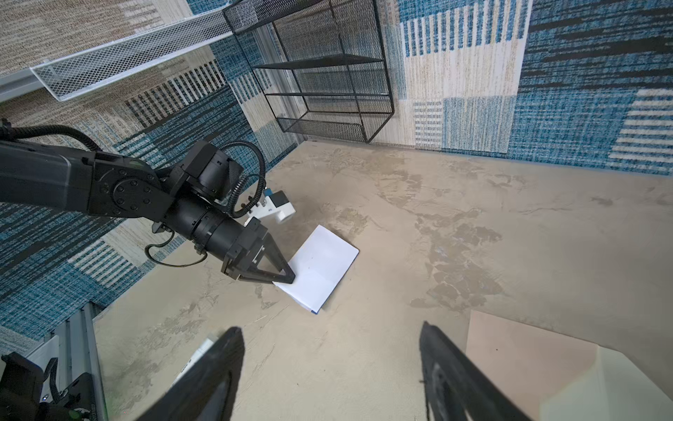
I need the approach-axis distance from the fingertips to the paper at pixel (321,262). 25.9 cm.
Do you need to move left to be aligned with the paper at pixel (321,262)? Yes.
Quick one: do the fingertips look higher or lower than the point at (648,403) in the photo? Higher.
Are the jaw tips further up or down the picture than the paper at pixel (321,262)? Down.
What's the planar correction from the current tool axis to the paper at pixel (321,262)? 1.6 cm left, then 17.1 cm down.
